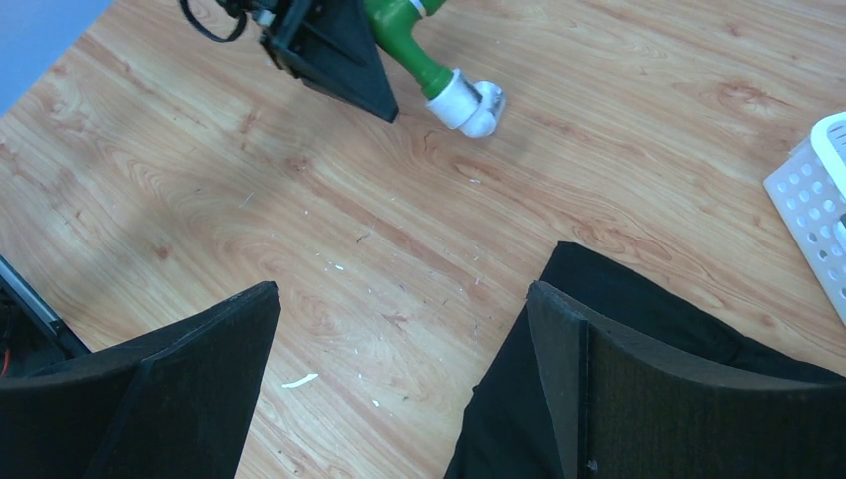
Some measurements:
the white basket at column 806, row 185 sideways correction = 28.8 centimetres to the right.
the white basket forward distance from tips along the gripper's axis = 14.9 centimetres.
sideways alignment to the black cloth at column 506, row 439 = 7.0 centimetres to the right.
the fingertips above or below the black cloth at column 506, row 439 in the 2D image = Above.
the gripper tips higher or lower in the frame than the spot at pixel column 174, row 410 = Higher.
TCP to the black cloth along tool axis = 0.8 centimetres.
